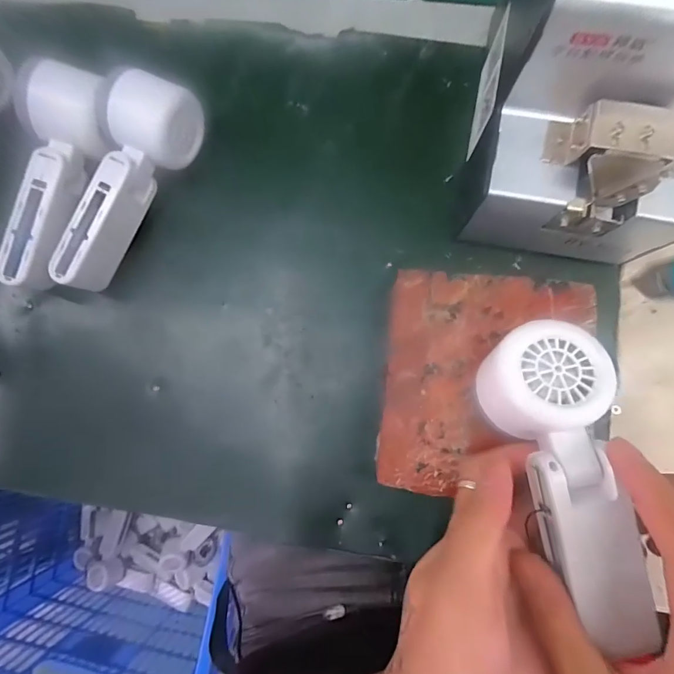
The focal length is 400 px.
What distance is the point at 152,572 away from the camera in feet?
2.743

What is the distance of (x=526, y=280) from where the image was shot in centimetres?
26.0

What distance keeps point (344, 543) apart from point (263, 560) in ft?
0.596

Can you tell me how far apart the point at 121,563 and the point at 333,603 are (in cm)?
65.4

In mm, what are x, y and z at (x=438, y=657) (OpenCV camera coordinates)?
(42, 132, 162)

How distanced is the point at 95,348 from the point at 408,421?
256 millimetres

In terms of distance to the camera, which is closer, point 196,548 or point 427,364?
point 427,364

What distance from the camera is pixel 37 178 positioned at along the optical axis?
0.281 m

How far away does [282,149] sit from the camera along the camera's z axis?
12.80 inches

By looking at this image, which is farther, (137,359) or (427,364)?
(137,359)

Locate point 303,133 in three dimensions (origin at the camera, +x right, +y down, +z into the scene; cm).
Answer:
(-2.7, -16.7, 32.4)

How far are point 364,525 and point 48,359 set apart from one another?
0.279 meters

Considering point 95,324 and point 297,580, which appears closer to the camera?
point 95,324

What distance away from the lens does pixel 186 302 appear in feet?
1.020

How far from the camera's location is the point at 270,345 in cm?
30.5

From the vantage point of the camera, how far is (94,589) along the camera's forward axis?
2.566 feet

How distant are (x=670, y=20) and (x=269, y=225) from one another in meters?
0.252

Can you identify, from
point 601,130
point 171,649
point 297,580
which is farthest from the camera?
point 171,649

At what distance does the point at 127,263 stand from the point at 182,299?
5.7cm

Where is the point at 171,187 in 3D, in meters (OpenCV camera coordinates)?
(-0.134, -0.120, 0.318)

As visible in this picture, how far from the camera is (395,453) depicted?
25.3 cm

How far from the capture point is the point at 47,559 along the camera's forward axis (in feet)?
2.551

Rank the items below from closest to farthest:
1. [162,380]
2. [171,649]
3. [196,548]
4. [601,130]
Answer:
[601,130] < [162,380] < [171,649] < [196,548]
